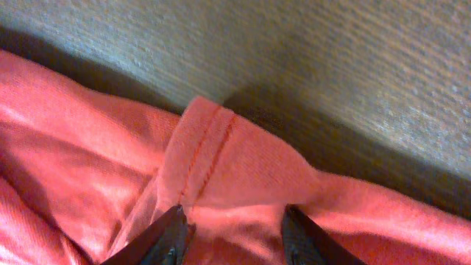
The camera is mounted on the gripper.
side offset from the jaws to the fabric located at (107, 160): left by 2.0 in
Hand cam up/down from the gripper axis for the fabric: up
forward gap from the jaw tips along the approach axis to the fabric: 0.4 in
